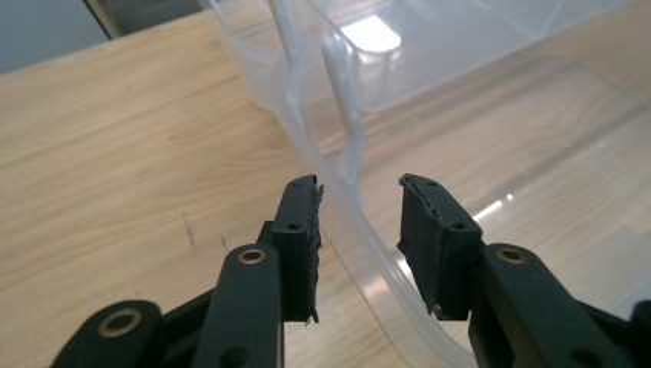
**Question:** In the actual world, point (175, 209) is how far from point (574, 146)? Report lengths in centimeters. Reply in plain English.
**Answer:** The actual distance between point (175, 209) and point (574, 146) is close to 32.7 cm.

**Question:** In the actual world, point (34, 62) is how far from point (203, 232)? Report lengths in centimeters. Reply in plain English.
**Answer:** The actual distance between point (34, 62) and point (203, 232) is close to 135.3 cm.

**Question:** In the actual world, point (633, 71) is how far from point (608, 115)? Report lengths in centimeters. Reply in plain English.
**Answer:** The actual distance between point (633, 71) and point (608, 115) is close to 7.4 cm.

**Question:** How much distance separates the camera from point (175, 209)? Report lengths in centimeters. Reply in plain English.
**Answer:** The z-distance from the camera to point (175, 209) is 25.6 cm.

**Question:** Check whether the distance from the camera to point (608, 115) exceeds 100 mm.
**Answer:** Yes.

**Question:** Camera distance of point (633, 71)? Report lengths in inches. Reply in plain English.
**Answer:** Point (633, 71) lies at roughly 12.5 in from the camera.

